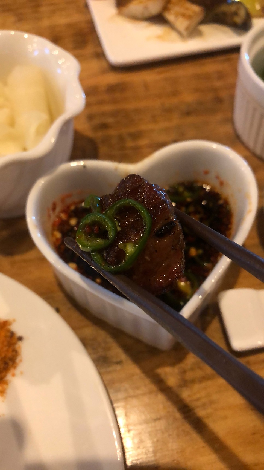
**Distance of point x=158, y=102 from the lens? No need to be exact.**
29 centimeters

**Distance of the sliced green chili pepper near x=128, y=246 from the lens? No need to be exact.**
15 centimeters

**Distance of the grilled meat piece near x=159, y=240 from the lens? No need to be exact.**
15 centimeters

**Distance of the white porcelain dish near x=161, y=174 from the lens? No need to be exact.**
22 centimeters

